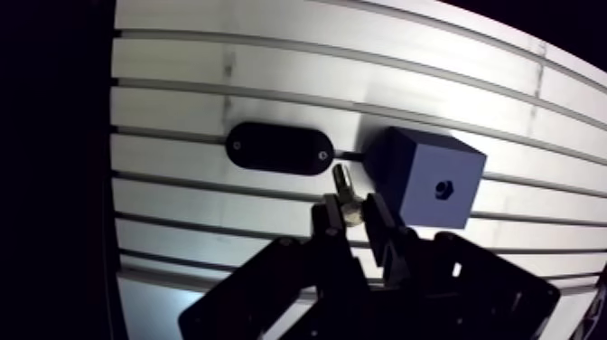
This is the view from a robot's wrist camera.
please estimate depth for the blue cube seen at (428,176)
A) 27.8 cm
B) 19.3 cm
A
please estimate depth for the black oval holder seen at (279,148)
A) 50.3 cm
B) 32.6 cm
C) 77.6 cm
B
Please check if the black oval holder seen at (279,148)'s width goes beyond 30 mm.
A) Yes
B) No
A
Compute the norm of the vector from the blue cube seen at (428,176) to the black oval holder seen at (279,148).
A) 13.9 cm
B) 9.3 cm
A
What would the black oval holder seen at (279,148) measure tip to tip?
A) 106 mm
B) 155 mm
A
